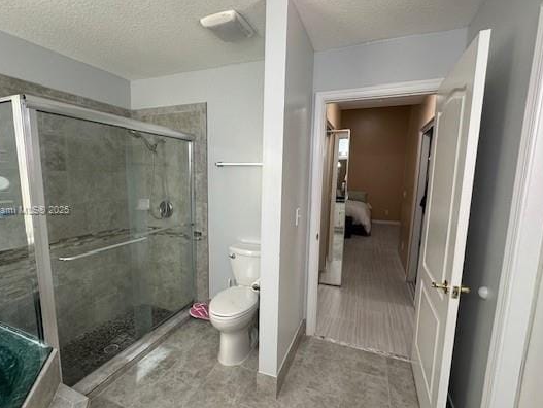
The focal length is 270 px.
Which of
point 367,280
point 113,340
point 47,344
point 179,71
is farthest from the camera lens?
point 367,280

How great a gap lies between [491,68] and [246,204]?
1.81 meters

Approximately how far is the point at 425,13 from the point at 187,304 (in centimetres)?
290

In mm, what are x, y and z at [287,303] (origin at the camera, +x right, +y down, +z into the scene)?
(106, 687, 1841)

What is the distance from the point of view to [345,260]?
439 centimetres

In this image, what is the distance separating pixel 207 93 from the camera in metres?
2.49

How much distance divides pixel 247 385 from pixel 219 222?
137cm

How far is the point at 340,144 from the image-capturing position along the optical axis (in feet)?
12.5

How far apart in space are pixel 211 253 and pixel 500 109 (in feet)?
7.52

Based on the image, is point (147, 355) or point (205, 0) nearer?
point (205, 0)

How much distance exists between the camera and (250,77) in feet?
7.68

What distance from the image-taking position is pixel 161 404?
1559mm

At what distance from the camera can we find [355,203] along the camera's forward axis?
5.91m

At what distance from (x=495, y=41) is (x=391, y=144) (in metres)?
5.62

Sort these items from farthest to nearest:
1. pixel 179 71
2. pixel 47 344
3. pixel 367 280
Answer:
pixel 367 280
pixel 179 71
pixel 47 344

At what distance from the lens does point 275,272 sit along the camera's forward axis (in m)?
1.56

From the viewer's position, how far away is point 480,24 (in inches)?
62.4

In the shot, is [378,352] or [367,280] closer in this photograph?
[378,352]

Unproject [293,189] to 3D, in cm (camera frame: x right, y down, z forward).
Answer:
(14, -10, 179)

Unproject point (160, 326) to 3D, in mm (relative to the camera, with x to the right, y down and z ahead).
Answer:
(-991, 1081, 2290)

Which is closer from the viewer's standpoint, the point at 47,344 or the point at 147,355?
the point at 47,344

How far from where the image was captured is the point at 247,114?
2379 millimetres

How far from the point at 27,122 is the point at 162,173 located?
46.3 inches
